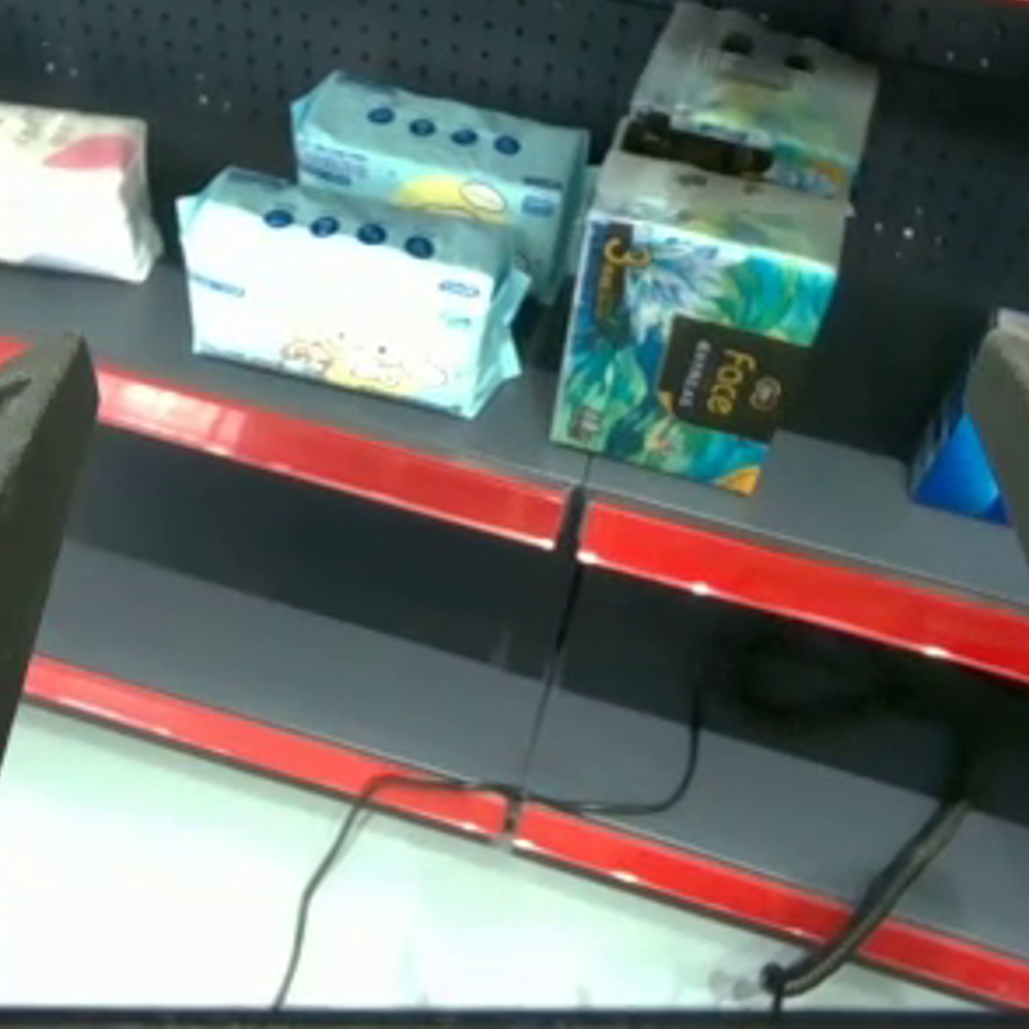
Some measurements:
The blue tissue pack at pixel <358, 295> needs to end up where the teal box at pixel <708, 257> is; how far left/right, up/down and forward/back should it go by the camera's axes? Right: 7.5 inches, up: 0.3 inches, back: 4.2 inches.
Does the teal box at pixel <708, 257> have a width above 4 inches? Yes.
